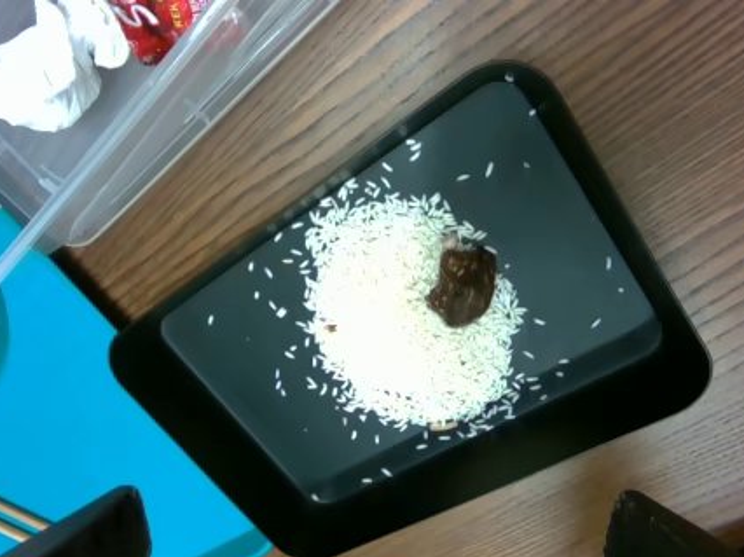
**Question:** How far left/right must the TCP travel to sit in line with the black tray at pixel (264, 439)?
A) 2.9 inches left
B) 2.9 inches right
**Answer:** A) 2.9 inches left

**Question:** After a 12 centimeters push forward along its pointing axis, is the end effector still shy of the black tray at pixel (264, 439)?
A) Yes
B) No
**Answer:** A) Yes

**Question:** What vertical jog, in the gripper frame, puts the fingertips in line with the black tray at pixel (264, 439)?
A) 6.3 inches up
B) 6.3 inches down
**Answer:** B) 6.3 inches down

